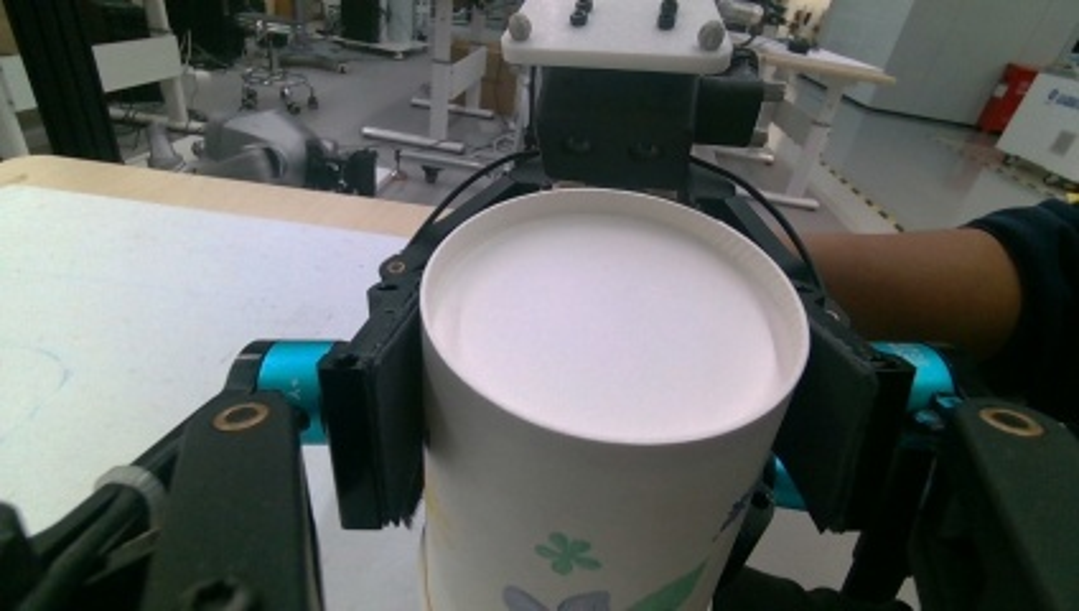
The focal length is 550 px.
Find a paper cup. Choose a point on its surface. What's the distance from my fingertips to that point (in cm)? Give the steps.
Where the fingertips would meet: pixel (586, 341), depth ≈ 11.4 cm
Paper cup: pixel (617, 334), depth ≈ 8.4 cm
Forward = object depth - fingertip depth = 8.4 - 11.4 = -3.0 cm
Right of the fingertips ≈ 0.2 cm
Down from the fingertips ≈ -0.3 cm
Total distance = √(forward² + right² + down²) = √((-3.0)² + 0.2² + (-0.3)²) = 3.0 cm
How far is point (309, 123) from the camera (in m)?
2.707
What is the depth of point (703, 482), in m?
0.075
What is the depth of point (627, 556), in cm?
8.0
